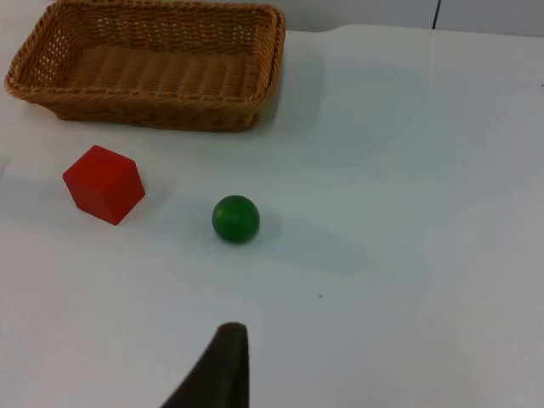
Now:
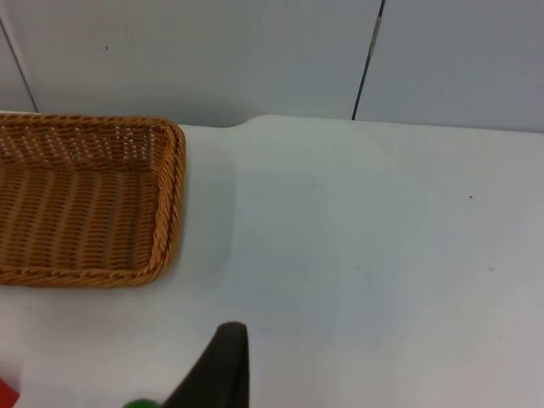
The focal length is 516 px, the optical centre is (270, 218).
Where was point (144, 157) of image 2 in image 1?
[248, 42]
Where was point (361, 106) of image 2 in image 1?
[440, 17]
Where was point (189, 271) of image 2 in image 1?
[282, 125]
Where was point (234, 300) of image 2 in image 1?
[320, 146]
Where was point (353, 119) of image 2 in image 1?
[433, 28]
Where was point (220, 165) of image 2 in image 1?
[312, 57]
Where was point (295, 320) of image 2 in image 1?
[373, 161]
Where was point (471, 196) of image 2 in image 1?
[543, 85]
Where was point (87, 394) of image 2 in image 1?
[198, 196]
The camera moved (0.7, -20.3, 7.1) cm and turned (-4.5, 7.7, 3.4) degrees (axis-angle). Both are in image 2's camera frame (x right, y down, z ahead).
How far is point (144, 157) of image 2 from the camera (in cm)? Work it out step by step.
In image 1: (248, 42)
Lens distortion: small
With the camera's turn undone = (248, 42) rotated by (4.5, -7.7, -3.4) degrees = (164, -4)
Disparity in y = -4 - 157 = -161 px
Pixels from centre = -4 - 218 = -222 px
Depth = (focal length * move down - pixels from centre * move ahead) / disparity = (516 * (-20.3) - (-222) * 7.1) / (-161) = (-10474.8 - (-1576.2)) / (-161) = -8898.6 / (-161) = 55.3 cm
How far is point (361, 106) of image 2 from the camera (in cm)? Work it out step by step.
In image 1: (440, 17)
Lens distortion: small
With the camera's turn undone = (440, 17) rotated by (4.5, -7.7, -3.4) degrees = (357, -31)
Disparity in y = -31 - 106 = -137 px
Pixels from centre = -31 - 218 = -249 px
Depth = (focal length * move down - pixels from centre * move ahead) / disparity = (516 * (-20.3) - (-249) * 7.1) / (-137) = (-10474.8 - (-1767.9)) / (-137) = -8706.9 / (-137) = 63.6 cm
